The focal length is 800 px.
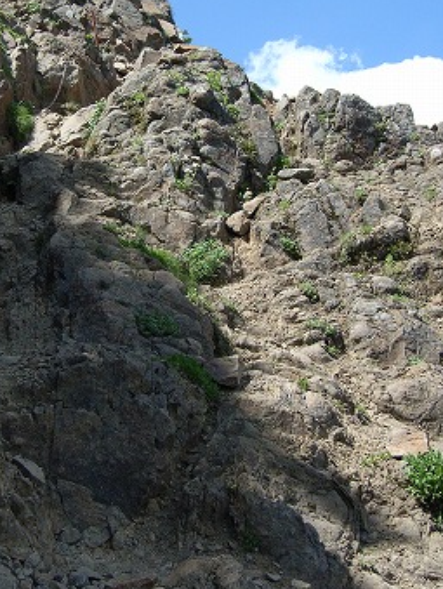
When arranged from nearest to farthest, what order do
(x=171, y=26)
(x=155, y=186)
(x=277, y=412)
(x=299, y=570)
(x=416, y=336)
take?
(x=299, y=570), (x=277, y=412), (x=416, y=336), (x=155, y=186), (x=171, y=26)

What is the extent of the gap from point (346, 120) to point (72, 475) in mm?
12929

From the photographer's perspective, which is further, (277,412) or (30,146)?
(30,146)

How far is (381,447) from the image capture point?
12.6m

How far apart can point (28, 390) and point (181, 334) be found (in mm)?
2811

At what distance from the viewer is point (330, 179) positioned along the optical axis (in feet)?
62.4

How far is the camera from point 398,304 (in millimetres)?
15796

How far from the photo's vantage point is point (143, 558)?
32.4 feet

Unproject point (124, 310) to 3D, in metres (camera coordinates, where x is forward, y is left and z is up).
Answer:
(12.64, 1.54, -0.24)

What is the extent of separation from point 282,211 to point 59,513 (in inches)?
386

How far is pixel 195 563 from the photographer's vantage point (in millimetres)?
8597

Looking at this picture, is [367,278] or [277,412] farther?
[367,278]

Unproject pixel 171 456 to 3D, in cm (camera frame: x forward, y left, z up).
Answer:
(1090, 68, -213)

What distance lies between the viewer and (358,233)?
17.3 metres

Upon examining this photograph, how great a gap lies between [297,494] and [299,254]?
23.4ft

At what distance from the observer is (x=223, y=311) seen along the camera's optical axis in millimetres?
14897

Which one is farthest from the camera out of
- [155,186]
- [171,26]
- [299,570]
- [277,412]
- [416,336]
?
[171,26]

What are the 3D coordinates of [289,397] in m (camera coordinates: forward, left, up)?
(12.44, -1.01, -1.53)

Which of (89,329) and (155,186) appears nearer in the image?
(89,329)

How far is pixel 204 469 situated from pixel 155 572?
1.77 m

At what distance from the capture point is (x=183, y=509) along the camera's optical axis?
34.9ft

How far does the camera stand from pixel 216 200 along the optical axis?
59.3ft

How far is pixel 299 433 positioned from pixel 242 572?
3.67 metres
